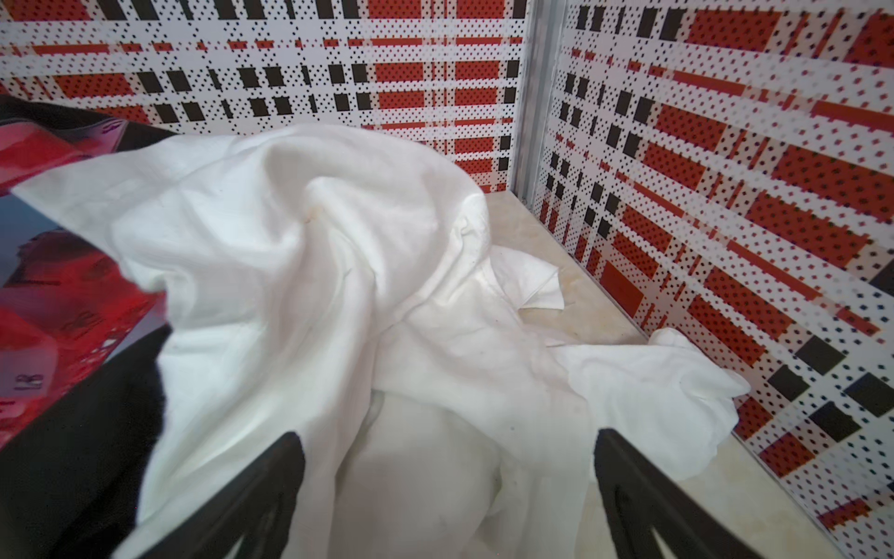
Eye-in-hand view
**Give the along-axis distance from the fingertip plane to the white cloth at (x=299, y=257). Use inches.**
Approximately 1.7in.

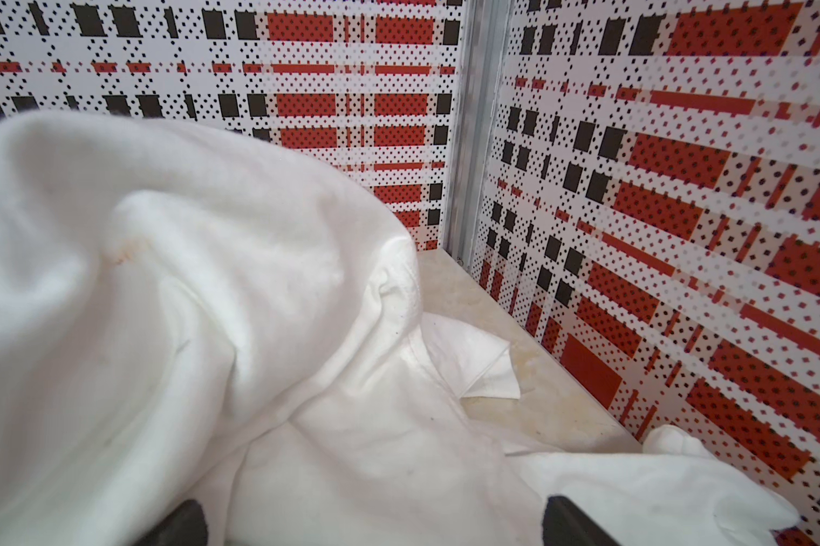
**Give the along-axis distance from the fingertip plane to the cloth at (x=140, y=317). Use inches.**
Approximately 0.8in.

